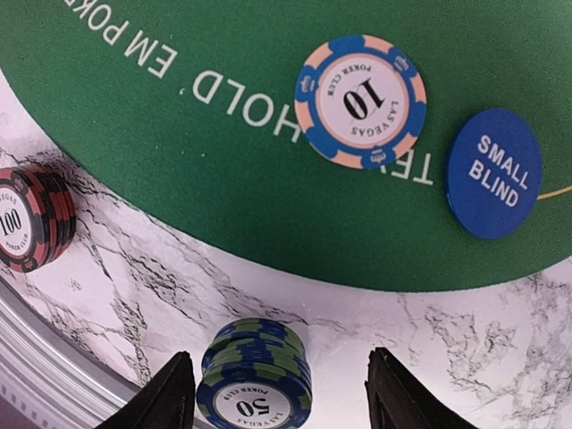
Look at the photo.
* **the blue disc at (493, 180) horizontal offset from tool tip (centimeters; use signs: + is right):** 7.7
* **remaining fingertip advance to the blue disc at (493, 180) (centimeters):** 2.7
* **Wrist image vertical direction from the gripper's centerline for the blue disc at (493, 180):** up
